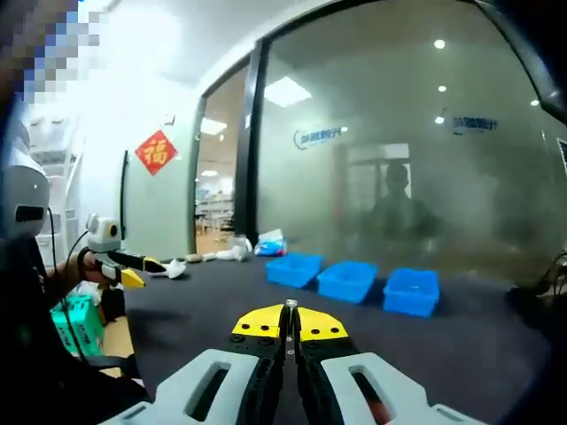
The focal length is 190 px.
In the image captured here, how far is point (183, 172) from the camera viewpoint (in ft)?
5.06

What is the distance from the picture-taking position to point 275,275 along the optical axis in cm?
50.4

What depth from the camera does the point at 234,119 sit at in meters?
1.25

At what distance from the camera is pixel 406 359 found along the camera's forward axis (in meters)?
0.17

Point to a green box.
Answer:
(75, 323)

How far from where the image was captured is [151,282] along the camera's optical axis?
40.3 cm

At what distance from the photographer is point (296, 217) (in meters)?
0.85

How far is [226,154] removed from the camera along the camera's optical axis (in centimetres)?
132.4

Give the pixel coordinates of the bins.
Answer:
[347, 280]

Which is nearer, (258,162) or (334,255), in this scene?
(334,255)

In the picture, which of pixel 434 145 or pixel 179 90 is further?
pixel 179 90

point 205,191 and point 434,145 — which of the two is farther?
point 205,191

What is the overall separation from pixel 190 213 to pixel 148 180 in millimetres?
547

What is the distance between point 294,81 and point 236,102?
0.64 meters

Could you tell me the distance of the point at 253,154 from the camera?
3.284 ft

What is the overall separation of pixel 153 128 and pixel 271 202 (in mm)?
1444

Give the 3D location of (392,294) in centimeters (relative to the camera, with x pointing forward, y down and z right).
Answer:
(31.6, 15.3, 20.0)

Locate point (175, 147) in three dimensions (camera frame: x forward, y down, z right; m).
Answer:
(1.450, -0.678, -1.113)

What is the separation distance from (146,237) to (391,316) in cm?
182.2
